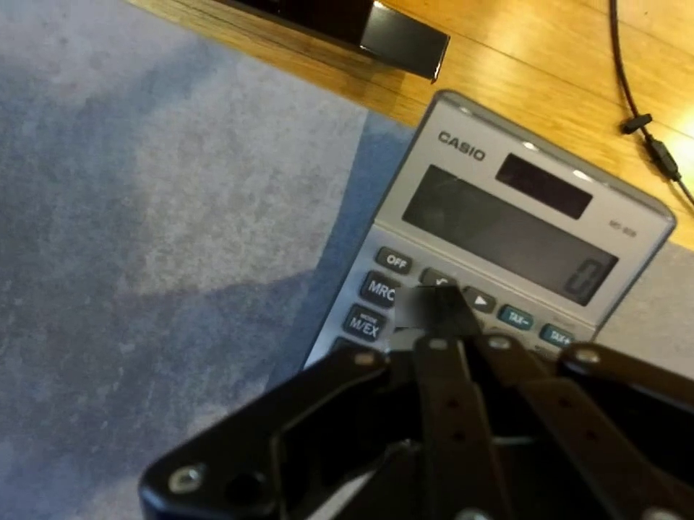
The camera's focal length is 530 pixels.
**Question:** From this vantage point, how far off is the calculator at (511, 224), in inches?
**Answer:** 7.9

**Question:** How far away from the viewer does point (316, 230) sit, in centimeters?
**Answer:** 20.9

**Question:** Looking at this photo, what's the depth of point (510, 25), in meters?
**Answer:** 1.036

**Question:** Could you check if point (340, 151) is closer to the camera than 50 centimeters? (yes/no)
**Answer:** yes

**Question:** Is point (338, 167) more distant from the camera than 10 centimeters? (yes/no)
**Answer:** yes

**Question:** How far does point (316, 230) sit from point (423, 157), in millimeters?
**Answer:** 50

